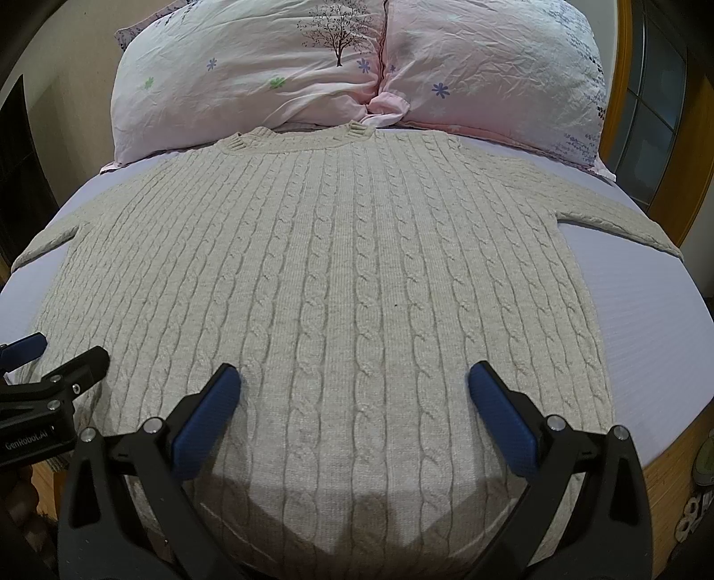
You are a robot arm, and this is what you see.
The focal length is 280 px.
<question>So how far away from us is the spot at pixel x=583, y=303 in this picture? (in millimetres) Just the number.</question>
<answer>128</answer>
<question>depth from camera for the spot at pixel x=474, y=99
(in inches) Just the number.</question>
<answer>11.7</answer>
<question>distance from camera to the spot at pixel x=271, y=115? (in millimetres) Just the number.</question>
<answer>324</answer>
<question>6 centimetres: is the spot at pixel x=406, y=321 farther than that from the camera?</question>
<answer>Yep</answer>
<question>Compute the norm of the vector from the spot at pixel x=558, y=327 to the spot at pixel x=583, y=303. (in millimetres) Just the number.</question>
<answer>35</answer>
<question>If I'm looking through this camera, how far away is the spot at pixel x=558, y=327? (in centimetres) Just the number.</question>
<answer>12.1</answer>
